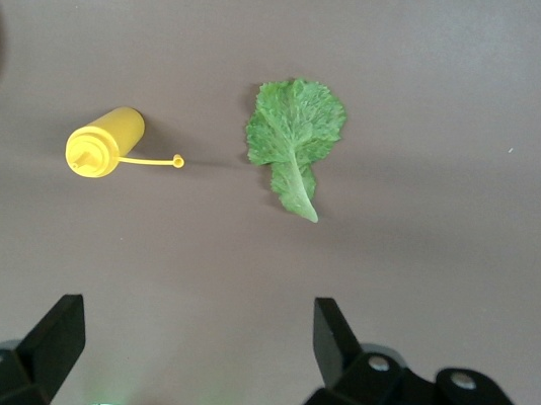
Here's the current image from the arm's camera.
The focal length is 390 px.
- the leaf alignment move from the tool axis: 9 cm right and 7 cm up.
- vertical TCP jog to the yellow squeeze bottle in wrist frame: 5 cm up.
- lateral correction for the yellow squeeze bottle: 10 cm left.
